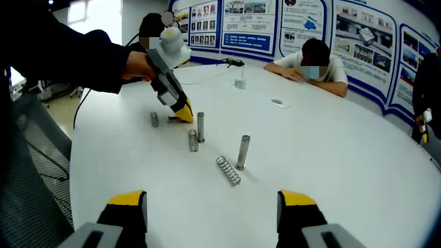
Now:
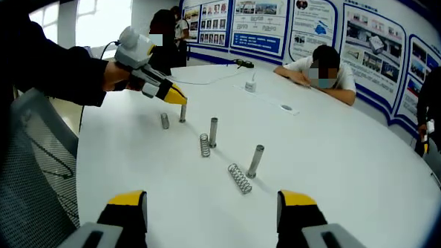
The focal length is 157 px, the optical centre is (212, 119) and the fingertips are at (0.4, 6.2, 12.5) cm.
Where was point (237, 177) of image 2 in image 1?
[226, 169]
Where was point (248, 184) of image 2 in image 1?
[237, 175]
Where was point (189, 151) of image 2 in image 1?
[179, 146]
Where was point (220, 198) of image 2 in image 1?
[209, 191]
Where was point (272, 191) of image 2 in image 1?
[260, 181]
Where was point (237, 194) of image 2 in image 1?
[227, 187]
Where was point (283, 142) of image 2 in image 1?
[272, 135]
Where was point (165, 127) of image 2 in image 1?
[154, 125]
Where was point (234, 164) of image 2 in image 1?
[222, 156]
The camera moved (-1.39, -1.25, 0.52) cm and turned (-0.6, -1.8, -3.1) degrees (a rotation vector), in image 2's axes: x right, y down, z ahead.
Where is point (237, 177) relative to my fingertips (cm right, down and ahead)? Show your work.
In image 1: (226, 169)
Lens distortion: small
With the camera's turn undone = (226, 169) rotated by (0.6, 1.8, 3.1) degrees = (228, 168)
Shift in x = 228 - 237 = -9 px, too small to triangulate
Estimated depth: about 21.9 cm
Right of the camera: about 3.7 cm
Down from the camera: about 8.7 cm
Offset = (right, down, depth) - fingertips = (3.7, 8.7, 21.9) - (0.4, 6.2, 12.5) = (3.3, 2.5, 9.4) cm
Between the fingers? no
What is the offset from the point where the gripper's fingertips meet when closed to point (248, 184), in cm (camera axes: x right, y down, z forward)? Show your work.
In image 1: (237, 175)
Lens distortion: small
With the camera's turn undone = (237, 175) rotated by (0.6, 1.8, 3.1) degrees = (239, 175)
Shift in x = 239 - 248 = -9 px, too small to triangulate
Estimated depth: about 20.5 cm
Right of the camera: about 5.1 cm
Down from the camera: about 9.2 cm
Offset = (right, down, depth) - fingertips = (5.1, 9.2, 20.5) - (0.4, 6.2, 12.5) = (4.7, 3.0, 8.0) cm
Between the fingers? no
